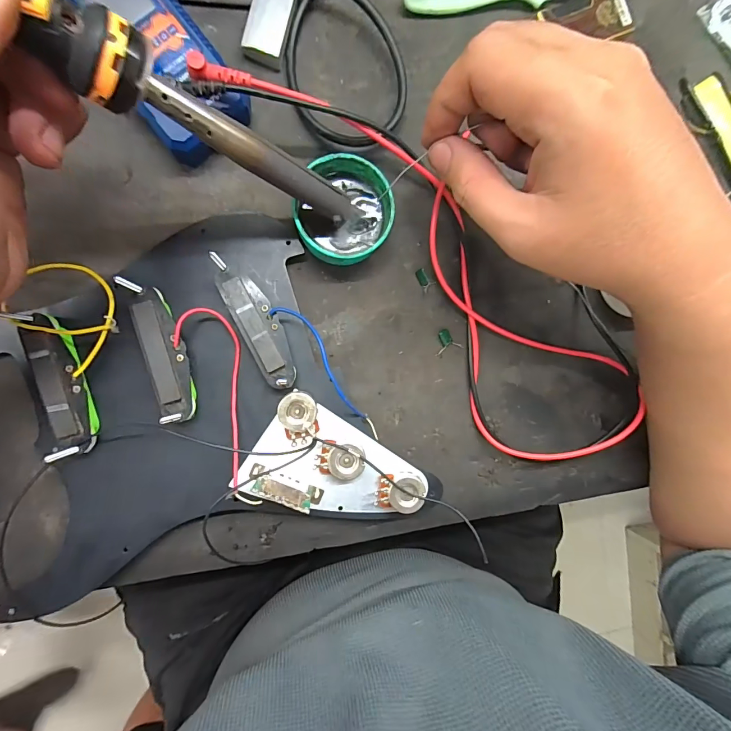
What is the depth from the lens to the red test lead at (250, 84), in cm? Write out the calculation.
Opposite edges: (197, 52), (599, 453)
Real span across the line of sight ≈ 36.5 cm
Span in the image = √((599 − 197)² + (453 − 52)²) = 568 px
Focal length ≈ 370 px
Depth = focal length × real span ÷ span in the image = 370 × 36.5 ÷ 568 = 23.8 cm
